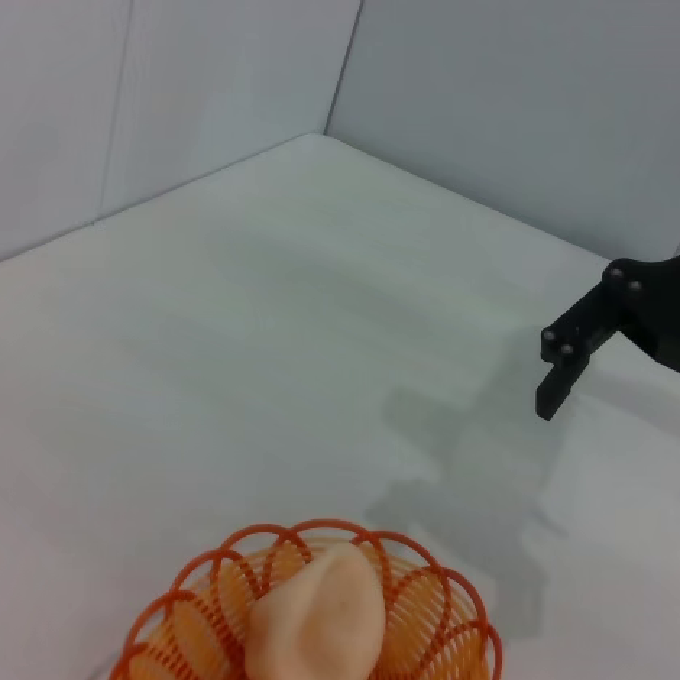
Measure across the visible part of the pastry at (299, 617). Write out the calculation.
Real span ≈ 5.3 cm
Endpoints: (249, 617), (385, 617)
Span in the image = 385 - 249 = 136 px
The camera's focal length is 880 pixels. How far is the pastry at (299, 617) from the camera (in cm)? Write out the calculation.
Depth = focal length · real span / span in the image = 880 · 5.3 / 136 = 34.3 cm
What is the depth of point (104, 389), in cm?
49.1
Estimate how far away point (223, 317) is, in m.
0.587
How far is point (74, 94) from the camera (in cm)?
54.7
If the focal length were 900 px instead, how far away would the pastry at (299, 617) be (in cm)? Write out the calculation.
Depth = focal length · real span / span in the image = 900 · 5.3 / 136 = 35.1 cm
